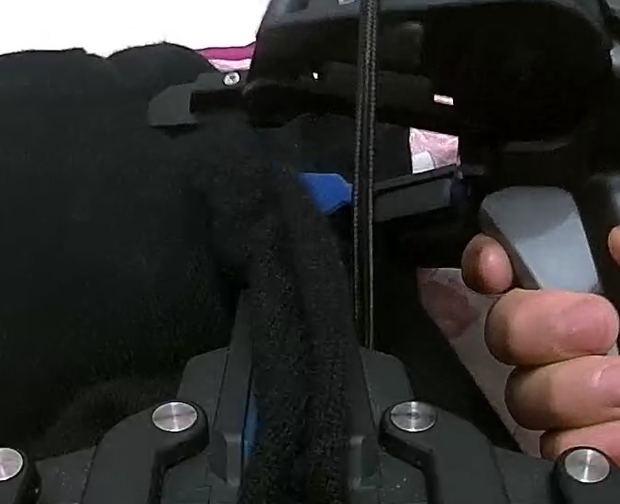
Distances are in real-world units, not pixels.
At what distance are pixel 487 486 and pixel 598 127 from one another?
0.086 meters

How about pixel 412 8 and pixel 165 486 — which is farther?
pixel 412 8

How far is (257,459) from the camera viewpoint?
0.256 ft

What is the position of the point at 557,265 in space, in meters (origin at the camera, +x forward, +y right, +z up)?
(0.124, 0.058, -0.005)

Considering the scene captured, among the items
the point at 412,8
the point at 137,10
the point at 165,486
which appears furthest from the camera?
the point at 137,10

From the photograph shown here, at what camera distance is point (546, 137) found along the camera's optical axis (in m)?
0.124

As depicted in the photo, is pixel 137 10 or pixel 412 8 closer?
pixel 412 8

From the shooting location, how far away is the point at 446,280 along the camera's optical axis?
227 millimetres

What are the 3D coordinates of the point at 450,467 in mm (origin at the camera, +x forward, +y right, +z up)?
(71, 19, -30)

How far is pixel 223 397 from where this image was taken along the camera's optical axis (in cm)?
8.7

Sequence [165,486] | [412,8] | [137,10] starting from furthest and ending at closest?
[137,10] → [412,8] → [165,486]

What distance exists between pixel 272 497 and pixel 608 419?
0.073 metres

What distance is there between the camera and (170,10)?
0.328 metres

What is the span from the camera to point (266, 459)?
0.079 metres

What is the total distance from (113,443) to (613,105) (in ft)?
0.378

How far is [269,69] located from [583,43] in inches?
3.14

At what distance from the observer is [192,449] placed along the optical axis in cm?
7.8

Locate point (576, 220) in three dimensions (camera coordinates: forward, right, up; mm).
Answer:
(128, 66, 6)

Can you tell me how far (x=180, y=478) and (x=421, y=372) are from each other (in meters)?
0.109

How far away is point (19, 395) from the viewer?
12.4 centimetres

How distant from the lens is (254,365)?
0.094m

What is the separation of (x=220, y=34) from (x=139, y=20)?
53mm
